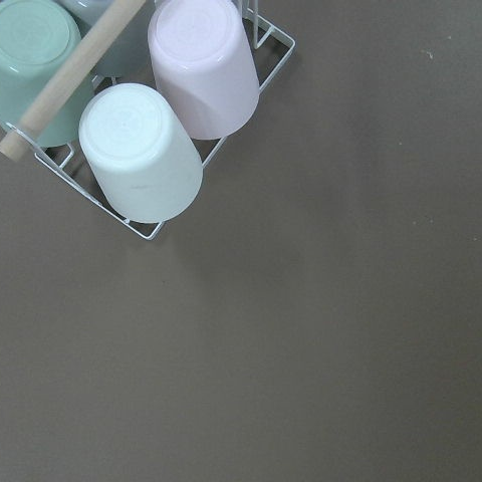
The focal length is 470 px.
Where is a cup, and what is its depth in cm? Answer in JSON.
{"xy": [144, 158], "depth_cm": 26.1}
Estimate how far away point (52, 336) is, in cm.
41.5
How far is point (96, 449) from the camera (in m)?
0.404
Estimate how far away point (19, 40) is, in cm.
27.5
